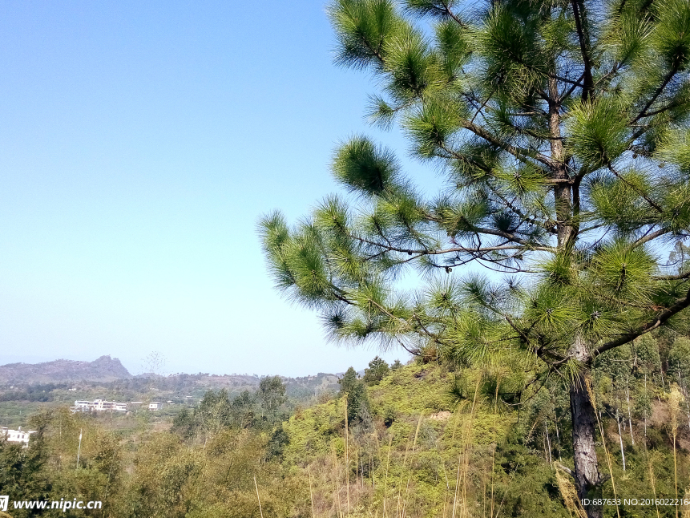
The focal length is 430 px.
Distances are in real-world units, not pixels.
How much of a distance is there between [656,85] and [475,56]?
951 mm

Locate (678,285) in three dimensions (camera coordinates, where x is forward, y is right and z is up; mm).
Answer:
(2156, 1662, -130)

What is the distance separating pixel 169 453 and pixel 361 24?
1525 centimetres

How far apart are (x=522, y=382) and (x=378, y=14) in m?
2.42

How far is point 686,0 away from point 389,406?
745 inches

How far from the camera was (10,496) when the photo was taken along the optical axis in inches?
387

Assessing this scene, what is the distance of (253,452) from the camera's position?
15.1 metres

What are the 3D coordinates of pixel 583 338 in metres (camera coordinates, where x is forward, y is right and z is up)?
(2.04, 1.12, -0.38)

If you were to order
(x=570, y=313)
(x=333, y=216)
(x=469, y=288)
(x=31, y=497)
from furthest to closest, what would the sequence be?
(x=31, y=497)
(x=333, y=216)
(x=469, y=288)
(x=570, y=313)

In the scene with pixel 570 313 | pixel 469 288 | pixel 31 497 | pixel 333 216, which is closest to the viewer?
pixel 570 313

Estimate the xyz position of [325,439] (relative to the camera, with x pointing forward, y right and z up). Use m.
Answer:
(17.48, -0.78, -7.33)

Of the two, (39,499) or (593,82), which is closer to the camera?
(593,82)

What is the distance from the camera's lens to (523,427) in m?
13.8

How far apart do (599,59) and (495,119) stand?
0.64 m

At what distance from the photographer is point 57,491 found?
404 inches

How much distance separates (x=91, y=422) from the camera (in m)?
14.2

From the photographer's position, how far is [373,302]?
7.73ft

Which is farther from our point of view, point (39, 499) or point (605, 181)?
point (39, 499)

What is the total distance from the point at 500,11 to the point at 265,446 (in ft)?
69.5

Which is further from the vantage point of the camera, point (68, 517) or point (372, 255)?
point (68, 517)

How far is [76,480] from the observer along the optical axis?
11.1 m

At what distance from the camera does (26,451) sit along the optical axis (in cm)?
1058

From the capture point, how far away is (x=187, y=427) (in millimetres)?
29172
